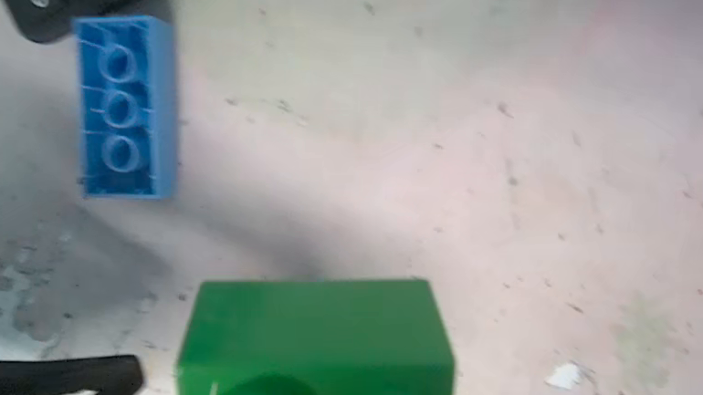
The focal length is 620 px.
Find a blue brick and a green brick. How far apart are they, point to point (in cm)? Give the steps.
Blue brick: pixel (121, 44), depth ≈ 23.8 cm
Green brick: pixel (316, 367), depth ≈ 7.1 cm
Difference in the image plane ≈ 10.5 cm
Depth difference = 23.8 - 7.1 = 16.7 cm
Straight-line distance = √(difference in the image plane² + depth difference²) = √(10.5² + 16.7²) = 19.7 cm
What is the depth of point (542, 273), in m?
0.237
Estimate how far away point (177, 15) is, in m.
0.252
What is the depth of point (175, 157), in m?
0.258
